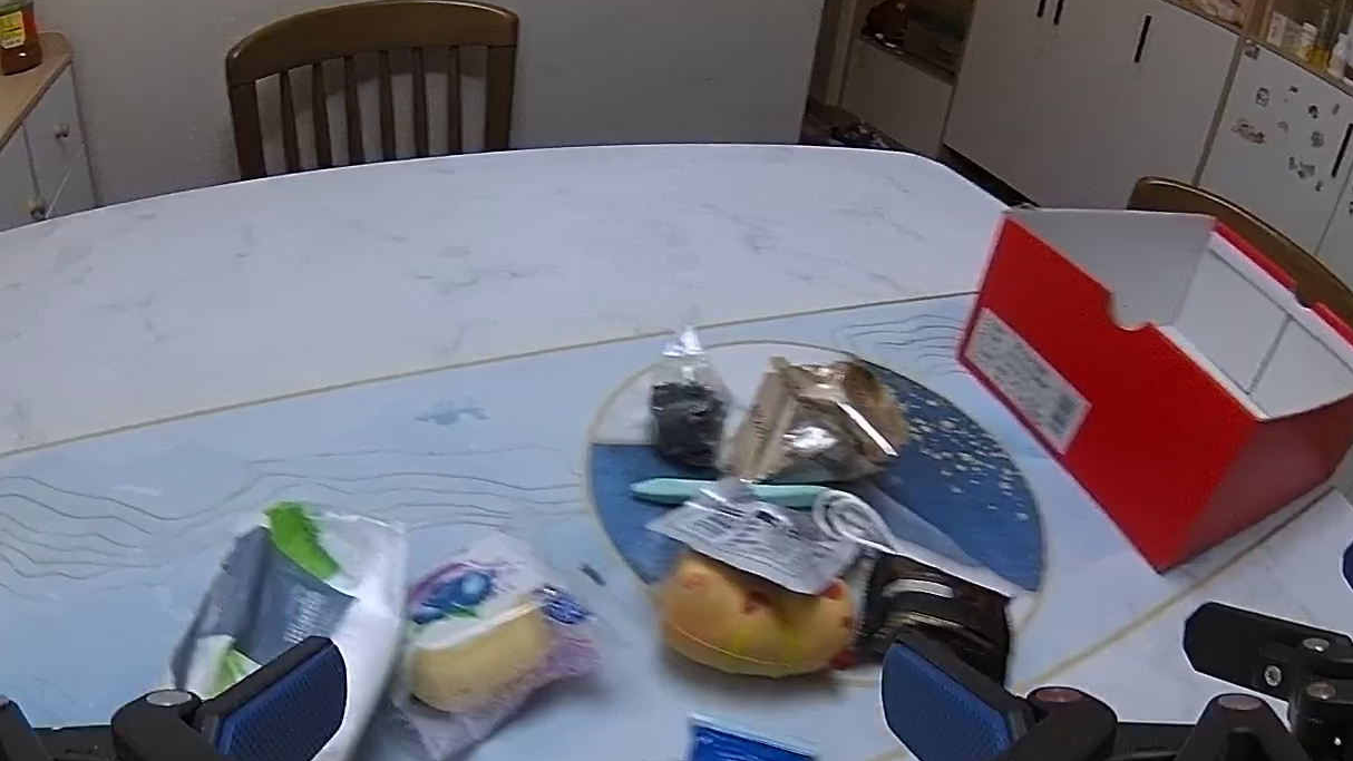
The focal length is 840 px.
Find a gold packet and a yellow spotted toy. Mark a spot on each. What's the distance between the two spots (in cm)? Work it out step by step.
Gold packet: pixel (808, 416), depth ≈ 40.1 cm
Yellow spotted toy: pixel (753, 621), depth ≈ 29.2 cm
Difference in the image plane ≈ 8.9 cm
Depth difference = 40.1 − 29.2 = 10.9 cm
Distance = √(difference in the image plane² + depth difference²) = √(8.9² + 10.9²) = 14.1 cm
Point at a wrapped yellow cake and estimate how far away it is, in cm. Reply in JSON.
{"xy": [479, 651], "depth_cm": 27.7}
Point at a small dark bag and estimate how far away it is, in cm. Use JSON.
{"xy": [687, 398], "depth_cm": 40.4}
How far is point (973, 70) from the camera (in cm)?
243.8
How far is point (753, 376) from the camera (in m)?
0.484
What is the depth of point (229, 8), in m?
1.015
